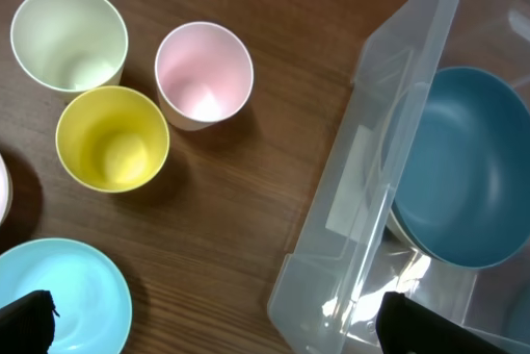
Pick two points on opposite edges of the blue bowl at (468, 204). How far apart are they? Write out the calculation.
True span ≈ 19.6 cm
Edges: (449, 262), (507, 84)
Span in the image = √((507 − 449)² + (262 − 84)²) = 187 px
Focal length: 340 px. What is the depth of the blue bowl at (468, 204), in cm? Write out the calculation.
Distance from the camera = focal length × true span / span in the image = 340 × 19.6 / 187 = 35.6 cm
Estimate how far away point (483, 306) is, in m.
0.405
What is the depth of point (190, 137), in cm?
33.5
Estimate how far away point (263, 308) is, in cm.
34.2
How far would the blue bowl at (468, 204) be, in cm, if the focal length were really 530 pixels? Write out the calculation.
Distance from the camera = focal length × true span / span in the image = 530 × 19.6 / 187 = 55.6 cm
